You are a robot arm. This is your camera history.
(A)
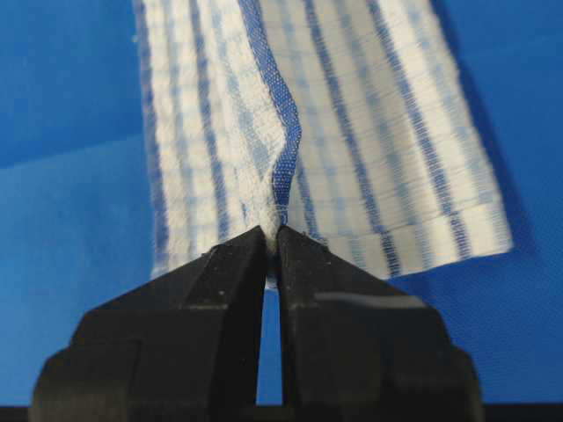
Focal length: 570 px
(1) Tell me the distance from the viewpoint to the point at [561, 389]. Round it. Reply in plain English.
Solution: The depth of the point at [561, 389] is 19 centimetres.
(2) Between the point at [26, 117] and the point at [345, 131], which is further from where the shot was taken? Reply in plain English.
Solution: Measured from the camera, the farther of the point at [345, 131] and the point at [26, 117] is the point at [26, 117].
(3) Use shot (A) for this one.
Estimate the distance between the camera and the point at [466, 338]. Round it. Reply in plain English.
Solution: The point at [466, 338] appears at a camera distance of 20 centimetres.
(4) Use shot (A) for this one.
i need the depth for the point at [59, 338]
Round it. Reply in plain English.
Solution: The point at [59, 338] is at a depth of 24 centimetres.
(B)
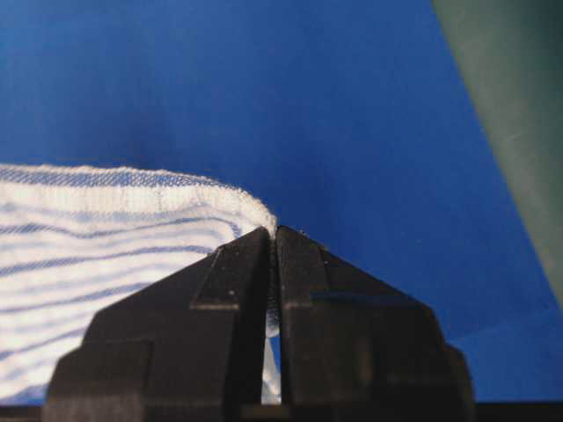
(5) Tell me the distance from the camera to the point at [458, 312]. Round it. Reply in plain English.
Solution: The point at [458, 312] appears at a camera distance of 33 centimetres.
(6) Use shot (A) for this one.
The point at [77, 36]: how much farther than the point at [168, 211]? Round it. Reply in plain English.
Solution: The front-to-back separation from the point at [168, 211] back to the point at [77, 36] is 4 centimetres.
